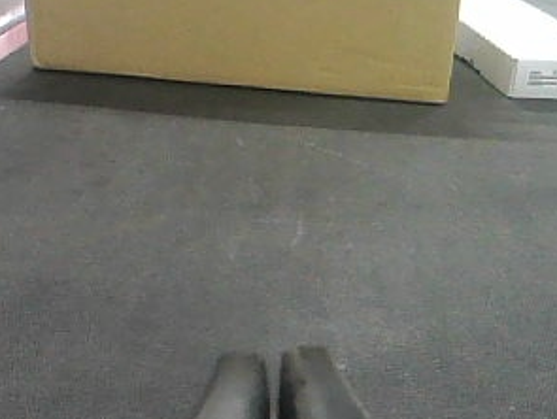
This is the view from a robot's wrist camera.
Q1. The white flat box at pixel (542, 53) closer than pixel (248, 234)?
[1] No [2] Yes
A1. 1

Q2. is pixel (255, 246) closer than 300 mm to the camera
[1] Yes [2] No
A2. 2

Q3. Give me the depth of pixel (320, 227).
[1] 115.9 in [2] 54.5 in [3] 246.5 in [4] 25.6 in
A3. 4

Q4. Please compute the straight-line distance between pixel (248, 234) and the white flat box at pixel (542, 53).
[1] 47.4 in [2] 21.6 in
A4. 2

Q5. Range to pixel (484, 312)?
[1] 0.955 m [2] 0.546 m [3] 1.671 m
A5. 2

